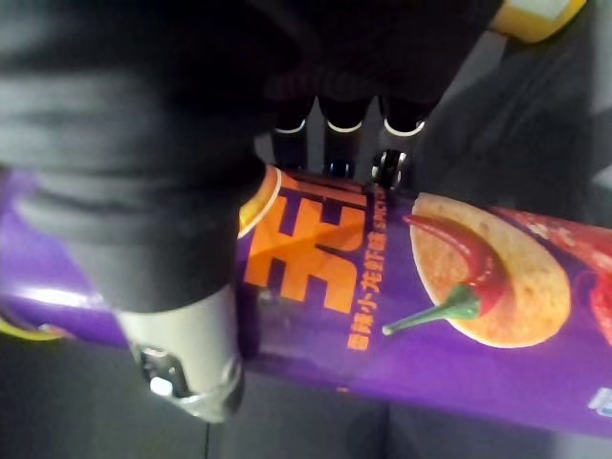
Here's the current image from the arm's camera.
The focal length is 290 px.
[INFO] Euclidean the chips can seen at (449, 297)–pixel (506, 146): 18.3 cm.
[INFO] Euclidean pixel (354, 65)–pixel (180, 338): 7.3 cm.
[INFO] Euclidean pixel (568, 427)–pixel (294, 226): 10.9 cm.
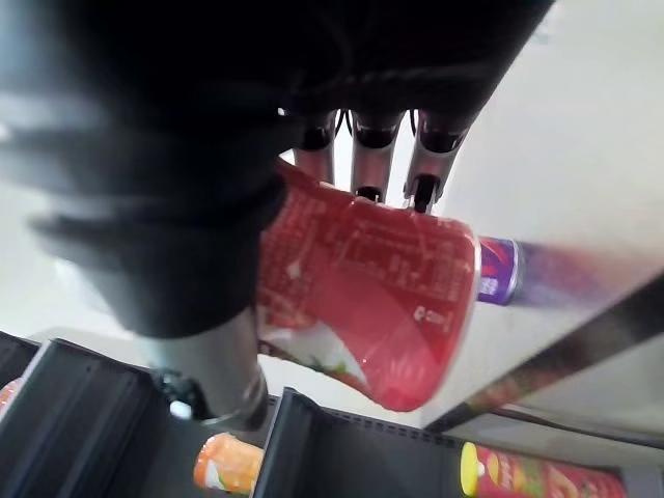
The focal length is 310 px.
[INFO] Euclidean pixel (413, 459)–the tub seen at (384, 312): 63.0 cm.
[INFO] Euclidean pixel (249, 275)–pixel (557, 336): 24.3 cm.
[INFO] Euclidean pixel (213, 387)–pixel (565, 226): 25.2 cm.
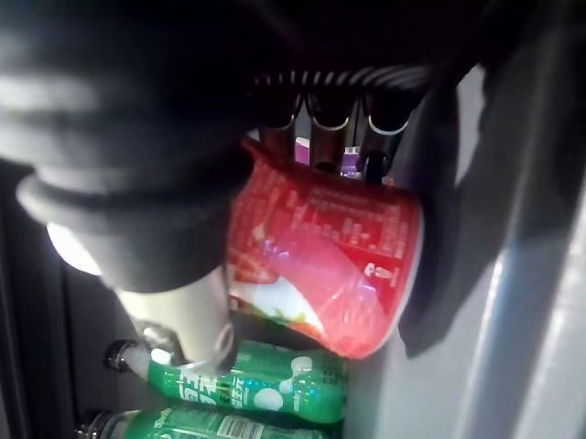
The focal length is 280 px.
[INFO] Euclidean pixel (496, 193)–the red gum tub seen at (321, 266): 5.0 cm.
[INFO] Euclidean pixel (97, 26)–pixel (112, 134): 1.4 cm.
[INFO] Euclidean pixel (479, 174)–pixel (498, 356): 4.3 cm.
